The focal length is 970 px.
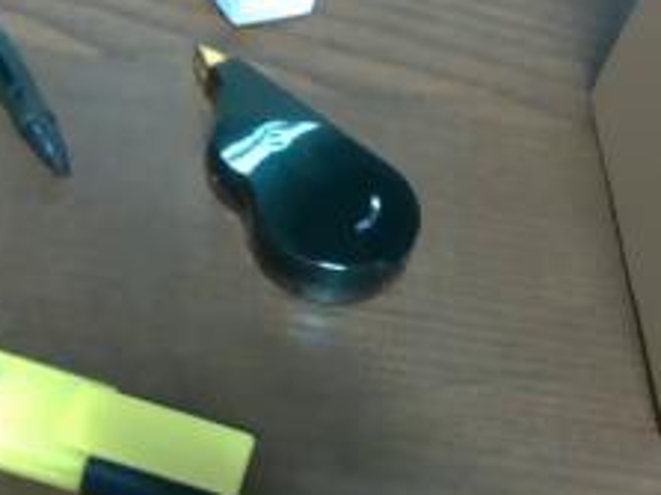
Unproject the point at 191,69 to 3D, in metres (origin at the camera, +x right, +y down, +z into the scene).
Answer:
(-0.044, -0.056, 0.305)

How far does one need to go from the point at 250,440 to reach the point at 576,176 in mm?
151

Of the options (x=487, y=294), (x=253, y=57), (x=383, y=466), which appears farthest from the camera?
(x=253, y=57)

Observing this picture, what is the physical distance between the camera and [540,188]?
0.995 ft

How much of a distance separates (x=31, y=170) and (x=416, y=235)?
0.355 ft

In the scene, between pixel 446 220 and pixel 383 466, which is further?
pixel 446 220

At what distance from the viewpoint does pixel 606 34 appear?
0.360m

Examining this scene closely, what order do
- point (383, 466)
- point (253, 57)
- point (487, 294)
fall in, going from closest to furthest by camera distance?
point (383, 466) → point (487, 294) → point (253, 57)

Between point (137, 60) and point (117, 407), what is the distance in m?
0.129

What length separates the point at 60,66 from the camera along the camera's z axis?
0.295 metres

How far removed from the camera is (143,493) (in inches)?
8.18

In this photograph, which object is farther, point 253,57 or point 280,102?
point 253,57

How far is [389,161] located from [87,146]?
9.0cm

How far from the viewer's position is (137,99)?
11.54 inches

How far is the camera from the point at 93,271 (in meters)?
0.254

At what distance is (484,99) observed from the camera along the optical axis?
0.324m

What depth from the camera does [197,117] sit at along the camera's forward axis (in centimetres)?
29.3

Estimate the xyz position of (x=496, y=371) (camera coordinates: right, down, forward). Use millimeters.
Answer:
(45, 33, 259)

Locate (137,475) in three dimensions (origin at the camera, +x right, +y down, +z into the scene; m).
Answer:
(-0.041, 0.048, 0.208)

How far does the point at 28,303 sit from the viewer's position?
0.802ft

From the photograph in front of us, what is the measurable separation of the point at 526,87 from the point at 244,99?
0.107 meters
